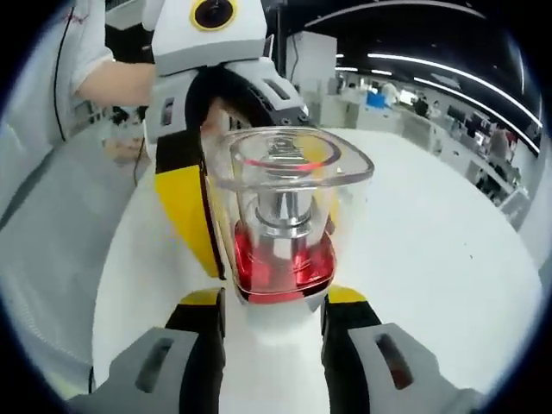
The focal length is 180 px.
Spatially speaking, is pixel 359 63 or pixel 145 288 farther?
pixel 359 63

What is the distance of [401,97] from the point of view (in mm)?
3115

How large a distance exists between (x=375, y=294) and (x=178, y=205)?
21.0 centimetres

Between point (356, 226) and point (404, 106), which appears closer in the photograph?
point (356, 226)

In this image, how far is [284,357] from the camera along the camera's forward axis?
0.12m

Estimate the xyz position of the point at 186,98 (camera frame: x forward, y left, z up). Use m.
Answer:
(0.087, 0.052, 0.066)

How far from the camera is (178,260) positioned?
20.5 cm

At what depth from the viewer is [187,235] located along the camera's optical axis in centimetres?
8.4

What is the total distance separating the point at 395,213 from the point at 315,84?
4139 millimetres

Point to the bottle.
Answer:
(285,216)

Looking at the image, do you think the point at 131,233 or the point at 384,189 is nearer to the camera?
the point at 131,233

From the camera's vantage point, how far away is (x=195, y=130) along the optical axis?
0.278 ft

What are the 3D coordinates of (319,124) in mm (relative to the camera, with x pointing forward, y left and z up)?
(3433, -969, 1733)

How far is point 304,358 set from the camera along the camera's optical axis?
0.12m

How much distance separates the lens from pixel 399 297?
15.9 centimetres

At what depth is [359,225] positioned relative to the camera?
257 millimetres

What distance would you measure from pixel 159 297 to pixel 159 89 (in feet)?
0.67

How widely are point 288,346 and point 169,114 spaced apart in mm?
202
